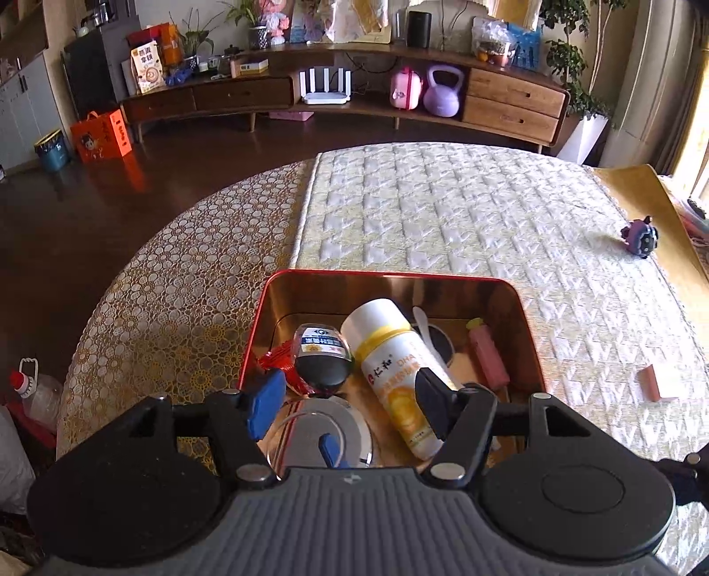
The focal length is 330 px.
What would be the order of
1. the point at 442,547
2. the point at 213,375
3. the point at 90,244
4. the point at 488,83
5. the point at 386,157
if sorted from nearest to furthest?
the point at 442,547 < the point at 213,375 < the point at 386,157 < the point at 90,244 < the point at 488,83

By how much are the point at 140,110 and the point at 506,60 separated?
2058mm

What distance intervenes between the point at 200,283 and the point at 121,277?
11.2 centimetres

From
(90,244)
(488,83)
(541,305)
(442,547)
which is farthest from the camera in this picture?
(488,83)

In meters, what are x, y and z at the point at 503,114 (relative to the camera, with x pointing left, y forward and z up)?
(-0.734, 1.305, 0.870)

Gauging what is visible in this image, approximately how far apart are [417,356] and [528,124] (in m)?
1.64

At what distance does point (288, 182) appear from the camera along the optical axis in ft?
1.38

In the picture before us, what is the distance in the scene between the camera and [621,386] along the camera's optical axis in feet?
0.75

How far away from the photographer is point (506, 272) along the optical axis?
31.8 cm

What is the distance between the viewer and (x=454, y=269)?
12.55 inches

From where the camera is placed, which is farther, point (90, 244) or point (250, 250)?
point (90, 244)

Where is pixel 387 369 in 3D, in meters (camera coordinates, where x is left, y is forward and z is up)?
(-0.022, 0.194, -0.044)

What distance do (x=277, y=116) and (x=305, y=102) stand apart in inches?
10.47

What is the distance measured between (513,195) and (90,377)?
550 mm

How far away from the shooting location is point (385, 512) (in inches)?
1.98

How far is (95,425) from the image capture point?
0.21 meters

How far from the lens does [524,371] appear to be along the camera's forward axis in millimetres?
200

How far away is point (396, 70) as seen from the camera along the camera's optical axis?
53.15 inches

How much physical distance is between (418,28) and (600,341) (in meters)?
1.71

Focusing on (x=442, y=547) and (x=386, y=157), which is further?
(x=386, y=157)

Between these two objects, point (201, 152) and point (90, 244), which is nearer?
point (90, 244)

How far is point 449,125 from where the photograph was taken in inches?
61.25

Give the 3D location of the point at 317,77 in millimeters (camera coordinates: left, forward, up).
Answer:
(175, 1464, 1145)
